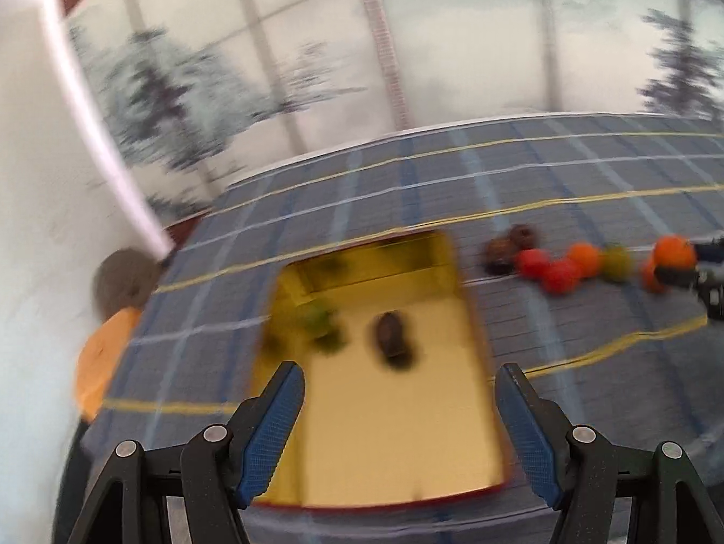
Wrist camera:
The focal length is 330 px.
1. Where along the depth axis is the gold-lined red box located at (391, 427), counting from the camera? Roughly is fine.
0.24m
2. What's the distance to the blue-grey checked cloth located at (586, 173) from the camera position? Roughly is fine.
0.42m
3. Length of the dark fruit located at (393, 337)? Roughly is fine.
0.05m
